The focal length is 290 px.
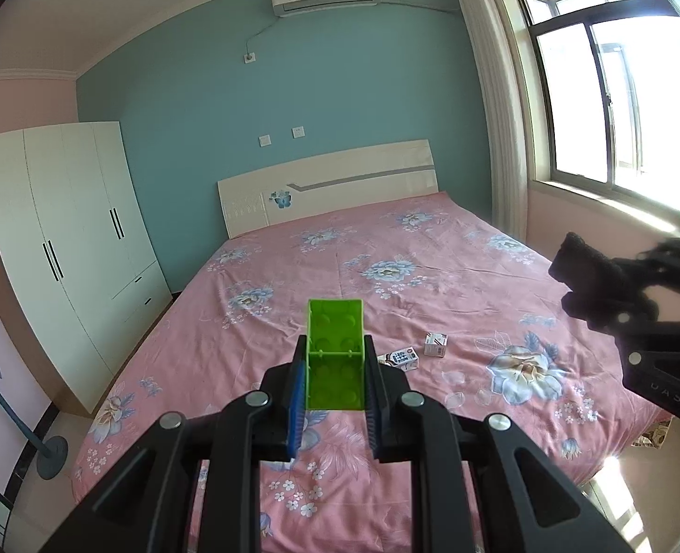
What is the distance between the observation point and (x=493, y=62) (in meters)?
1.45

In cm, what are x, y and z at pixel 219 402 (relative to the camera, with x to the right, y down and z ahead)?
(-32.4, 34.0, 66.8)

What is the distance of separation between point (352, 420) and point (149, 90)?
9.553 feet

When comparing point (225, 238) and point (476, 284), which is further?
point (225, 238)

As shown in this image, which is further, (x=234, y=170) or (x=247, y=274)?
(x=234, y=170)

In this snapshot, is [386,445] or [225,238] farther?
[225,238]

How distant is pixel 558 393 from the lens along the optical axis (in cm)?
47.0

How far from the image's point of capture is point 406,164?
2148mm

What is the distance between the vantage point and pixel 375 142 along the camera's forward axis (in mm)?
2117

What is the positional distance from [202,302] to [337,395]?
1.33m

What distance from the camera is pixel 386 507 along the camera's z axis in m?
0.37

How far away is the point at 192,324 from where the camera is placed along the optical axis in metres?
1.08

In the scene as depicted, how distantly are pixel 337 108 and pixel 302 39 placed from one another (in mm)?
713

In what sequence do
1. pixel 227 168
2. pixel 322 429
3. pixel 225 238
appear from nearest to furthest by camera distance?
pixel 322 429 < pixel 227 168 < pixel 225 238

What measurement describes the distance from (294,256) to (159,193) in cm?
166.0

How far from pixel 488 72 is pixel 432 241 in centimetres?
154.8

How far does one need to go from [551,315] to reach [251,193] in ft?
7.10

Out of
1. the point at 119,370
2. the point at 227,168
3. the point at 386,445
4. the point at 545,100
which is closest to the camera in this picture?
the point at 386,445

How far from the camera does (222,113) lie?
1938 millimetres

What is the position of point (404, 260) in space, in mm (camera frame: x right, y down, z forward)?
(289, -73, 1266)

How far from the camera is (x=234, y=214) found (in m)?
2.22

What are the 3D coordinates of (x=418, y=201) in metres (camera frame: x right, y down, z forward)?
(0.596, -0.564, 2.056)

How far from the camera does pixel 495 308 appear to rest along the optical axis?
2.638ft
